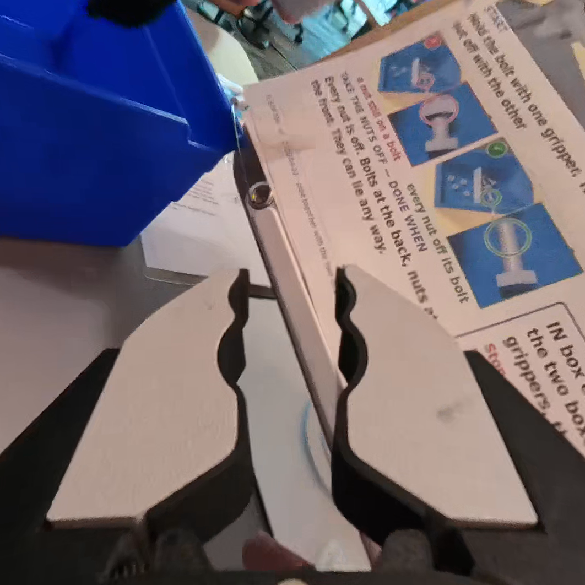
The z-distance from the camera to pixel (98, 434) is 7 cm.
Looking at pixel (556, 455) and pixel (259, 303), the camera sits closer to pixel (556, 455).
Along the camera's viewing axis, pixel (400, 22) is 21 cm out.
